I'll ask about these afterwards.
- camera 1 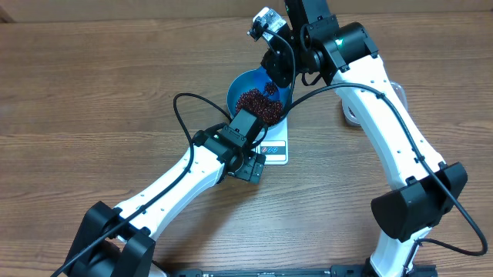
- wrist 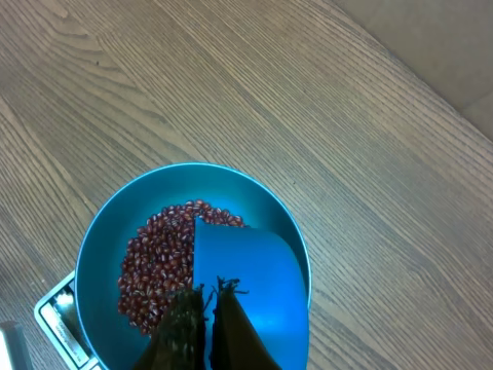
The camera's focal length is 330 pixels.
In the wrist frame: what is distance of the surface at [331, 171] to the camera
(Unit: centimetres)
37.0 cm

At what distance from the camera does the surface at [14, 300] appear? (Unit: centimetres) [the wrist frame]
30.7 cm

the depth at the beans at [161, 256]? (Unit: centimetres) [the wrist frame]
28.2 cm

